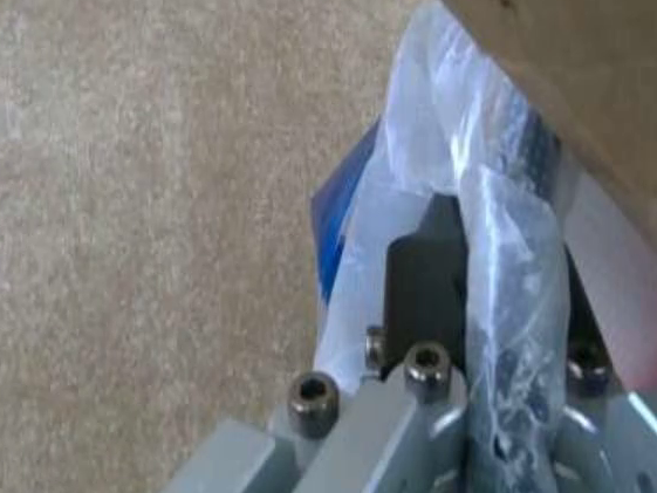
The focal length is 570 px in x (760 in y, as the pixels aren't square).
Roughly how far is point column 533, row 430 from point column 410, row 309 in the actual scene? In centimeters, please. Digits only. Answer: 2.9
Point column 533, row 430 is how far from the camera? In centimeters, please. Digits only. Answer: 9.1
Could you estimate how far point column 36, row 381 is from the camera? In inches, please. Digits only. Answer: 16.5
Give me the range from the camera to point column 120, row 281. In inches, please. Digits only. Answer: 17.5
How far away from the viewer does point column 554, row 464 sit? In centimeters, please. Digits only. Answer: 9.2
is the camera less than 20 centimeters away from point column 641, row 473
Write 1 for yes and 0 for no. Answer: 1
